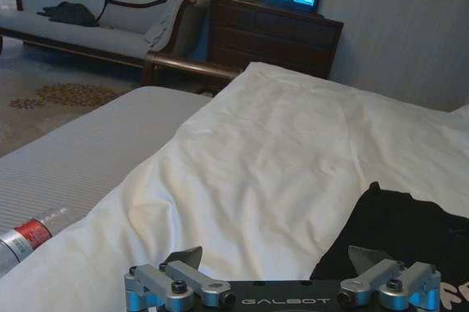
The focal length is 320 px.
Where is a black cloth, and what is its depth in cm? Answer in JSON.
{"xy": [69, 13], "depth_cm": 298.7}
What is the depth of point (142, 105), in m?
1.28
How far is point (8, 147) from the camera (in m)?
1.66
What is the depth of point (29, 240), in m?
0.49
